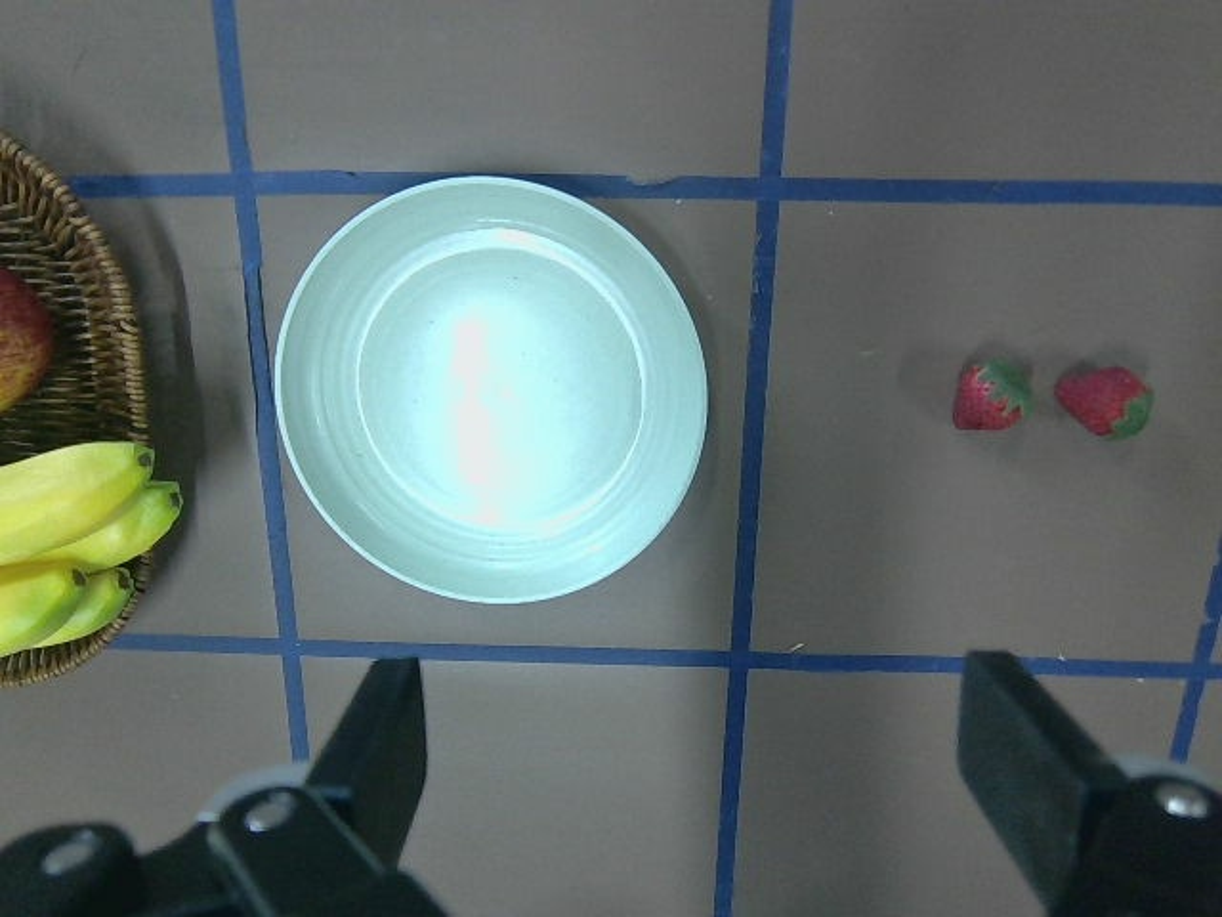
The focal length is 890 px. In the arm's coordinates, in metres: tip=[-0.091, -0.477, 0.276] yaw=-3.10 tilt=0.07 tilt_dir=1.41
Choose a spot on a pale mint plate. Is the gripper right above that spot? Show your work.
Pale mint plate: at (493, 396)
Spot straight below the gripper: (671, 384)
Offset right in the picture ≈ -0.084 m
Offset up in the picture ≈ -0.006 m
Picture right, in the arm's axes = (cos(yaw), sin(yaw)) = (cos(-3.10), sin(-3.10)) = (-0.999, -0.042)
Picture up, in the arm's axes = (-sin(yaw), cos(yaw)) = (0.042, -0.999)
Move = offset right · picture right + offset up · picture up = -0.084 · (-0.999, -0.042) + (-0.006) · (0.042, -0.999) = (0.084, 0.010) m
Target = tip + move = (-0.091, -0.477) + (0.084, 0.010) = (-0.007, -0.467) m
Distance to move = √(0.084² + 0.010²) = 0.085 m
Lined up (within 0.02 m)? 0.085 ≥ 0.02, so no
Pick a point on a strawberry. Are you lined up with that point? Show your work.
Strawberry: at (1110, 400)
Spot straight below the gripper: (671, 384)
Offset right in the picture ≈ 0.192 m
Offset up in the picture ≈ -0.006 m
Picture right, in the arm's axes = (cos(yaw), sin(yaw)) = (cos(-3.10), sin(-3.10)) = (-0.999, -0.042)
Picture up, in the arm's axes = (-sin(yaw), cos(yaw)) = (0.042, -0.999)
Move = offset right · picture right + offset up · picture up = 0.192 · (-0.999, -0.042) + (-0.006) · (0.042, -0.999) = (-0.192, -0.002) m
Target = tip + move = (-0.091, -0.477) + (-0.192, -0.002) = (-0.283, -0.479) m
Distance to move = √((-0.192)² + (-0.002)²) = 0.192 m
Lined up (within 0.02 m)? 0.192 ≥ 0.02, so no
